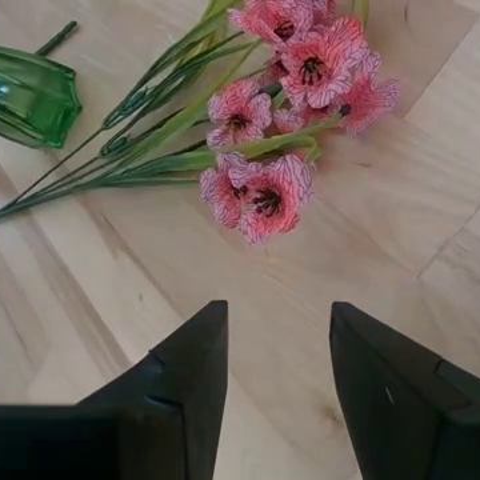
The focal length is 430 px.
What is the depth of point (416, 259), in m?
0.171
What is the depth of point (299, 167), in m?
0.138
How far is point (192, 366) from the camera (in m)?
0.068
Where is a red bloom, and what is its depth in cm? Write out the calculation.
Position in the image: (322, 59)
Edges: (282, 85), (367, 46)
Size in pixels = √((367 - 282)² + (85 - 46)²) = 94 px
True size ≈ 3.2 cm
Distance from the camera = focal length × true size / size in pixels = 430 × 3.2 / 94 = 14.6 cm
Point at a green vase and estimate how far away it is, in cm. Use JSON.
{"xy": [10, 87], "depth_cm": 26.8}
